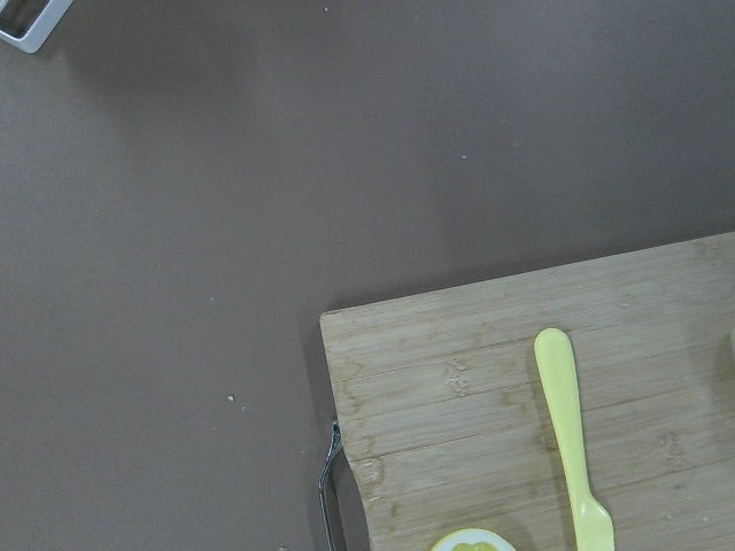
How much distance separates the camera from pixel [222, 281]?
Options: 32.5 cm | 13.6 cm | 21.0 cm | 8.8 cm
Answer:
32.5 cm
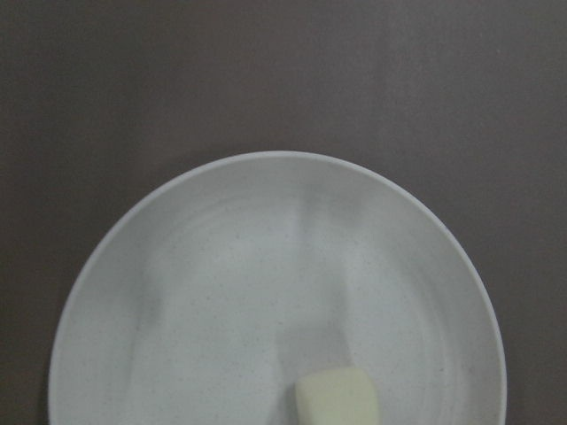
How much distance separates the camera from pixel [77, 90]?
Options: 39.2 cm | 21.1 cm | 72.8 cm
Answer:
21.1 cm
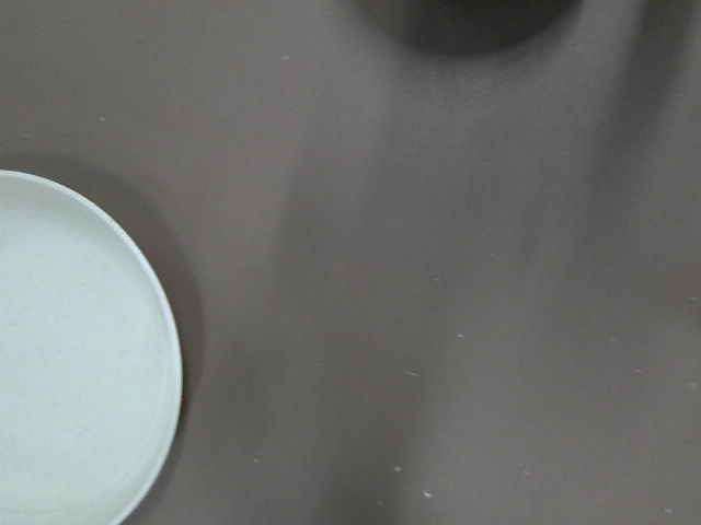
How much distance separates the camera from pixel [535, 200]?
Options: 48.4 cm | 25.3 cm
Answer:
25.3 cm
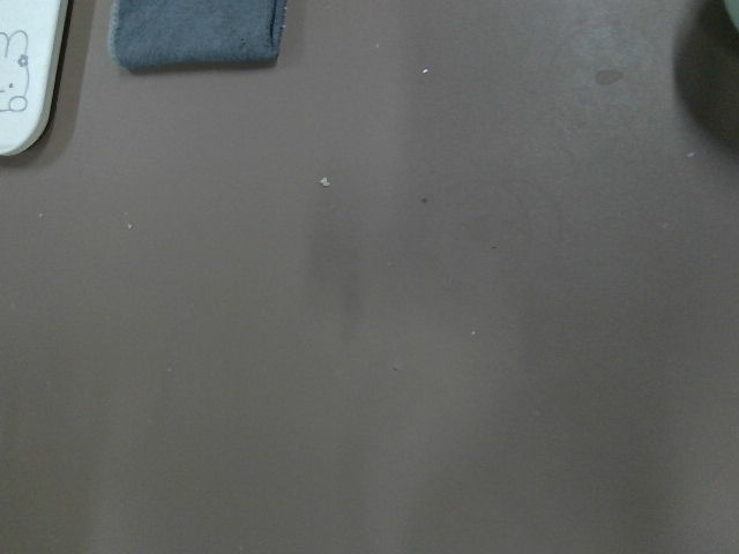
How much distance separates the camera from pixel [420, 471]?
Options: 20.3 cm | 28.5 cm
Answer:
28.5 cm
